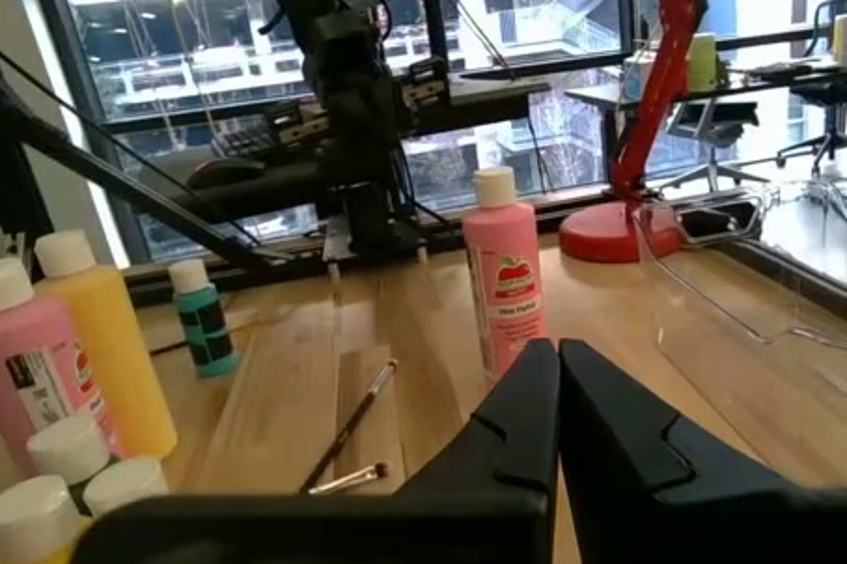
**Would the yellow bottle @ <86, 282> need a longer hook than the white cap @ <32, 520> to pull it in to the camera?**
yes

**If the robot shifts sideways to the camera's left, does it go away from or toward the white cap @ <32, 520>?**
toward

